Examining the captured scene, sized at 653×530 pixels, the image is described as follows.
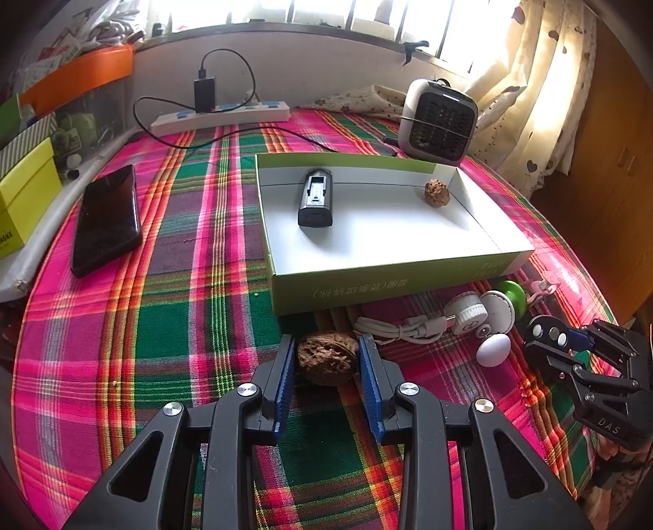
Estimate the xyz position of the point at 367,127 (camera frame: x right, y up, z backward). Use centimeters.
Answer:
(8.3, 29.8, -43.2)

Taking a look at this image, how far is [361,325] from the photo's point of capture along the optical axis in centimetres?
13.8

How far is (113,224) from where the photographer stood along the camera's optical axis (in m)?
0.158

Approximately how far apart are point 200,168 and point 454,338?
298 mm

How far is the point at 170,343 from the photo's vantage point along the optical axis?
4.77 inches

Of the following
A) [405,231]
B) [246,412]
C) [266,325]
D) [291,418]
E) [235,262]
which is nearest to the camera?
[246,412]

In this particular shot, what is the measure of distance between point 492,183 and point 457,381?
1.352 feet

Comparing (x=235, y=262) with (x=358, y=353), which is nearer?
(x=358, y=353)

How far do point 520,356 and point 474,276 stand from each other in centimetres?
7.6

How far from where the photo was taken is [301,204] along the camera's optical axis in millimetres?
185

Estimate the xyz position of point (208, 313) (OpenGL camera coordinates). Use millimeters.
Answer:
(-70, -21, -138)

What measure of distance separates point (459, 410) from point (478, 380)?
3.30 inches

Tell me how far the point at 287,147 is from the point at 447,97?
0.248 m

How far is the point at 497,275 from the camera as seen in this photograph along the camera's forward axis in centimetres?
19.2

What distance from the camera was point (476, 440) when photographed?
0.175ft

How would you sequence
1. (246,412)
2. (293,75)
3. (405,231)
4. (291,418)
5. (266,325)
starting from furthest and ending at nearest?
(293,75) → (405,231) → (266,325) → (291,418) → (246,412)

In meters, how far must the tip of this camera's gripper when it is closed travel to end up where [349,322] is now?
0.024

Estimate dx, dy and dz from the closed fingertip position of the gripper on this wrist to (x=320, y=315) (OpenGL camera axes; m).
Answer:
(-0.003, 0.012, -0.019)

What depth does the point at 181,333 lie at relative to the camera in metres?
0.126

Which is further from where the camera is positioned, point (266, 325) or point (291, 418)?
point (266, 325)

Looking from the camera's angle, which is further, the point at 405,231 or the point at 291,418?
the point at 405,231

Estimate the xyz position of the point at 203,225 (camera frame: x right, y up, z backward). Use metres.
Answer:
(-0.100, 0.043, -0.184)

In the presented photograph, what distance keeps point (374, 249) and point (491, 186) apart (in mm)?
343

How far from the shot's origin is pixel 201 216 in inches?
7.54

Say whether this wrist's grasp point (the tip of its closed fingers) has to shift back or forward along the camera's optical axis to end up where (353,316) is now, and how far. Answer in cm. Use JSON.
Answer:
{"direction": "forward", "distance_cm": 2.1}

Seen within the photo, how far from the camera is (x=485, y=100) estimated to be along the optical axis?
1.473 feet

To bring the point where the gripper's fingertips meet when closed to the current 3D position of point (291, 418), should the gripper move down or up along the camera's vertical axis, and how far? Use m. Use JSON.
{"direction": "down", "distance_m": 0.035}
